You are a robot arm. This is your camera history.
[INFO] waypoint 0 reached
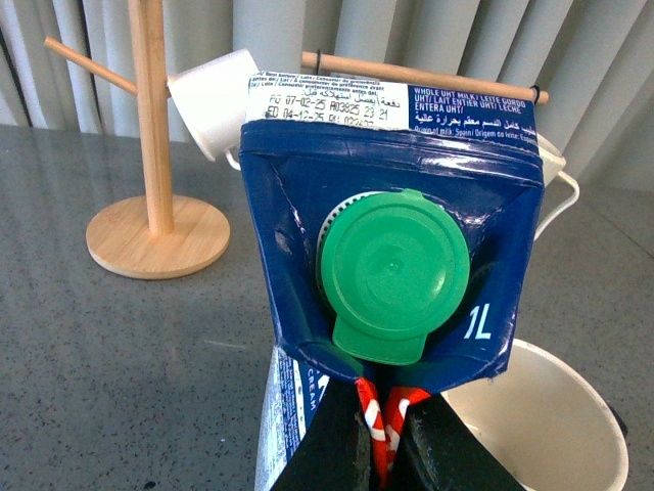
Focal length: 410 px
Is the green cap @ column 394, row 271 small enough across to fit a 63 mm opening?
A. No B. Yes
B
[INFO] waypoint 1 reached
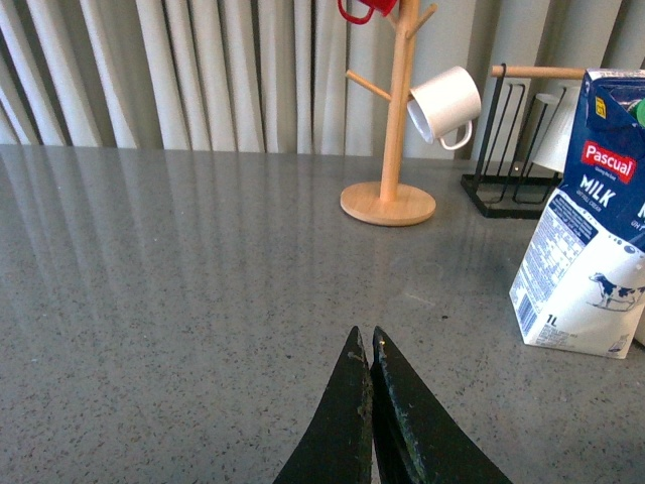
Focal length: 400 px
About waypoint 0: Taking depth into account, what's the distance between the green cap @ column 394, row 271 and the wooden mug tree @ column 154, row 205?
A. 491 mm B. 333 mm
B
